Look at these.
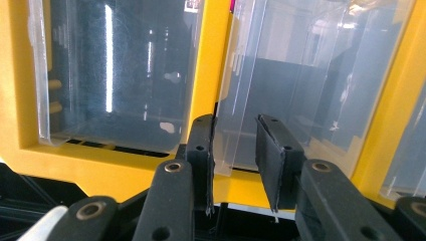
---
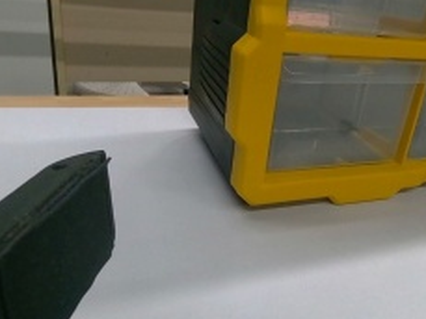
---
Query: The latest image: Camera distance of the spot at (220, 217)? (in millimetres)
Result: Roughly 265 millimeters.
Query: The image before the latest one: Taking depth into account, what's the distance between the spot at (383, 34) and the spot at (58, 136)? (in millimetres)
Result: Roughly 175 millimeters.
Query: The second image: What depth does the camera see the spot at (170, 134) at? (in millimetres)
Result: Roughly 376 millimeters.
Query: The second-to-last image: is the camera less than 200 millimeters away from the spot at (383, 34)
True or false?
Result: True.
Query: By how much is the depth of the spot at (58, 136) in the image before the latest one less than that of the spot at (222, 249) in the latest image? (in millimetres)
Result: 120 millimeters.
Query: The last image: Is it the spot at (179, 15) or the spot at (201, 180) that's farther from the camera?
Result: The spot at (179, 15).
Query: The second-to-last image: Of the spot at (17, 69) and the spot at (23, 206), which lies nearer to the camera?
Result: The spot at (17, 69).
